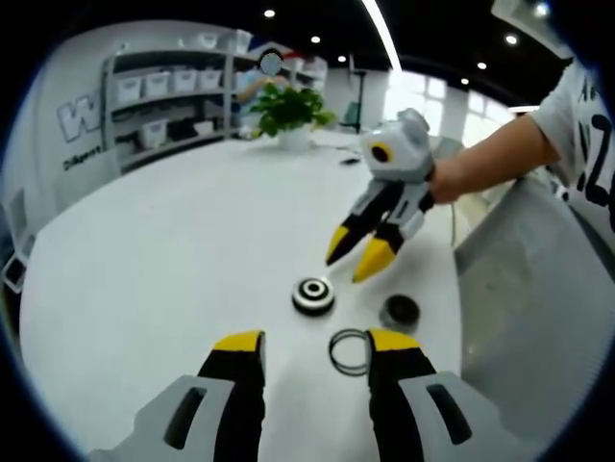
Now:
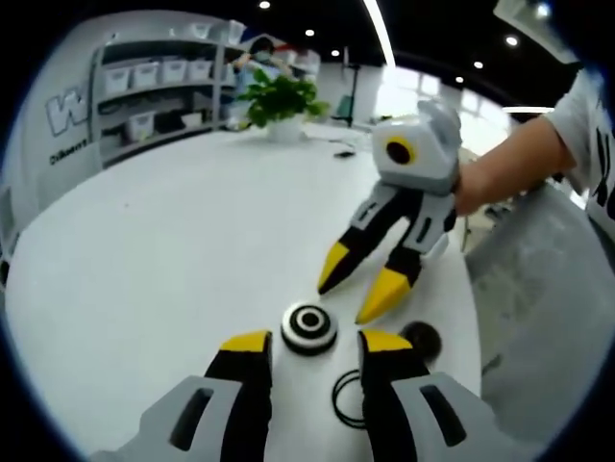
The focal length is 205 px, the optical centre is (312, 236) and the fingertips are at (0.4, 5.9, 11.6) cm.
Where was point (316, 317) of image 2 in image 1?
[318, 286]
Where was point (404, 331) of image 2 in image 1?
[388, 301]
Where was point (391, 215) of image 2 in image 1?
[383, 204]
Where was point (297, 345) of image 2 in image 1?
[303, 306]
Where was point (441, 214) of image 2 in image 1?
[416, 197]
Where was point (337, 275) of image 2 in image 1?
[340, 250]
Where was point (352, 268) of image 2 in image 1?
[352, 245]
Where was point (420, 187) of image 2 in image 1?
[399, 178]
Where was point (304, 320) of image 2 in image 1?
[309, 287]
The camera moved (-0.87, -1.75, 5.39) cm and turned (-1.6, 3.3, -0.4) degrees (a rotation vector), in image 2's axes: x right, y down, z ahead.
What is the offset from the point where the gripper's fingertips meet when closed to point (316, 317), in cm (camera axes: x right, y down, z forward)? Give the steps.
In image 1: (318, 286)
Lens distortion: too large to triangulate
Depth by eye ≈ 14.6 cm
Right of the camera ≈ 0.3 cm
Down from the camera ≈ 6.0 cm
From the fingertips = (right, down, depth) − fingertips = (0.3, 6.0, 14.6) − (0.4, 5.9, 11.6) = (-0.1, 0.1, 3.0) cm
Between the fingers? no
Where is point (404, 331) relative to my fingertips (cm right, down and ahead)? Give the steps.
In image 1: (388, 301)
Lens distortion: too large to triangulate
Depth by eye ≈ 14.0 cm
Right of the camera ≈ 7.4 cm
Down from the camera ≈ 7.6 cm
From the fingertips = (right, down, depth) − fingertips = (7.4, 7.6, 14.0) − (0.4, 5.9, 11.6) = (7.0, 1.7, 2.4) cm
Between the fingers? no
